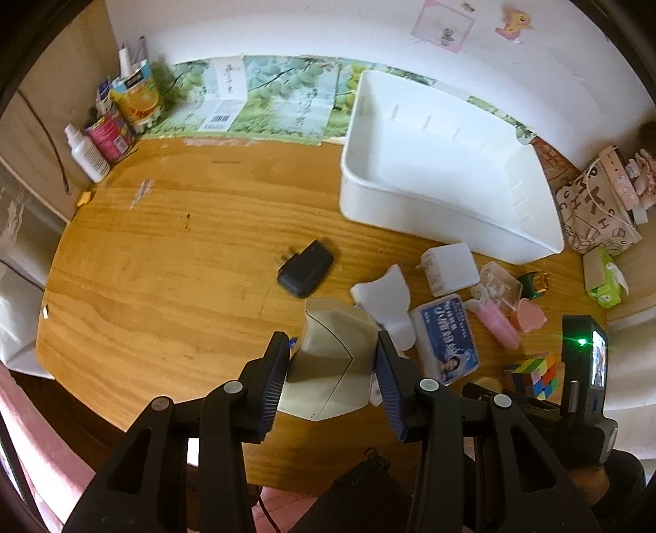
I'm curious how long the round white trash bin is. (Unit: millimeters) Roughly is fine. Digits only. Round white trash bin not found.
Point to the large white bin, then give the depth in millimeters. column 447, row 164, 352 mm
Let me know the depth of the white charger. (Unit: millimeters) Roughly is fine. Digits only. 260
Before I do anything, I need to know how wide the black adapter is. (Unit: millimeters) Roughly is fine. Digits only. 39
